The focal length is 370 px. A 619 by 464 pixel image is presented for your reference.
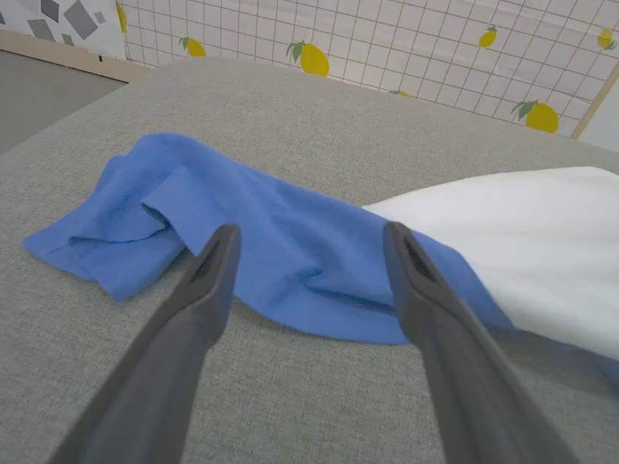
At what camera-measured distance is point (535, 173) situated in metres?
0.284

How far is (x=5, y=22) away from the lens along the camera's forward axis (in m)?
1.052

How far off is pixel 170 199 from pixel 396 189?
16.4cm

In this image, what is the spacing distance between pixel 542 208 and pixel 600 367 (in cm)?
10.1

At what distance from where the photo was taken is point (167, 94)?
1.174 ft

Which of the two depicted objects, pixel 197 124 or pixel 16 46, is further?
pixel 16 46

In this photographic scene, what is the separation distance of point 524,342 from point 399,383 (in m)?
0.078

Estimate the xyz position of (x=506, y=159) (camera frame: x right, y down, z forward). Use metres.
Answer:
(0.187, -0.070, 0.343)

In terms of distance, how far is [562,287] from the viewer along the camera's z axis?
0.592 ft

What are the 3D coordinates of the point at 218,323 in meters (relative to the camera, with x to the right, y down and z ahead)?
(-0.022, 0.022, 0.088)

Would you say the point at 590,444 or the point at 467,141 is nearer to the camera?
the point at 590,444

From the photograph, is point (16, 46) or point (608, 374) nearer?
point (608, 374)

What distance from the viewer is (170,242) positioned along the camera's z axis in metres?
0.203

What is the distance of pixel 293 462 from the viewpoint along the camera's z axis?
15.7 centimetres

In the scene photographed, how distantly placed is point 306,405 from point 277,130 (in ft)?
0.751

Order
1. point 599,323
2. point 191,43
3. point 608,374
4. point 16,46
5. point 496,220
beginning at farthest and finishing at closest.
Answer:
point 16,46
point 191,43
point 496,220
point 608,374
point 599,323

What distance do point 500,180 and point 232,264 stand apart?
0.242 m

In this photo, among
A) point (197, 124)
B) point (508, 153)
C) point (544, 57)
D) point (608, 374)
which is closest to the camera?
point (608, 374)

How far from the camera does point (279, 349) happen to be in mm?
184

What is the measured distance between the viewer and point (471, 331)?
7.1 centimetres

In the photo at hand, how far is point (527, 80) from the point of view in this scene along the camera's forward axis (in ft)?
2.748

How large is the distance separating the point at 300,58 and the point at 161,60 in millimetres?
422

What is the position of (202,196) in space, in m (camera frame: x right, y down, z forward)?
(-0.062, -0.021, 0.207)
